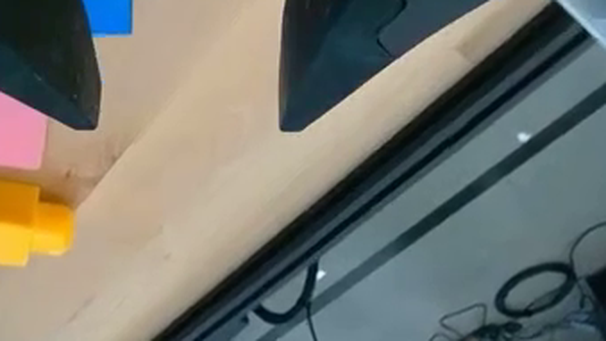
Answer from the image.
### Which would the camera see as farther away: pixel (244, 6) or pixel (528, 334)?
Pixel (528, 334)

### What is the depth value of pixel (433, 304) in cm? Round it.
211 centimeters

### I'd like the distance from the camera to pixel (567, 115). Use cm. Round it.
157 centimeters

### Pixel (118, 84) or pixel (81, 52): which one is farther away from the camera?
Pixel (118, 84)

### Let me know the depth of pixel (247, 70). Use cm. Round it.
27 centimeters

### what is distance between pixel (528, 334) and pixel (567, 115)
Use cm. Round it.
120 centimeters

